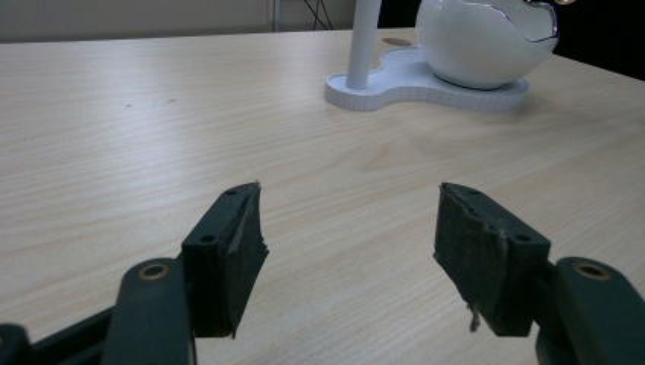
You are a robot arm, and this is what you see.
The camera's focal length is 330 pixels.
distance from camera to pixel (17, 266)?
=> 13.9 centimetres
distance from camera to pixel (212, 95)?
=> 29.8 centimetres
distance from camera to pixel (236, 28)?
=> 156.7 centimetres
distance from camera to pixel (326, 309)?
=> 13.9 centimetres
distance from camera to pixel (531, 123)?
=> 31.8 centimetres
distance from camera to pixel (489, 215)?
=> 7.9 centimetres
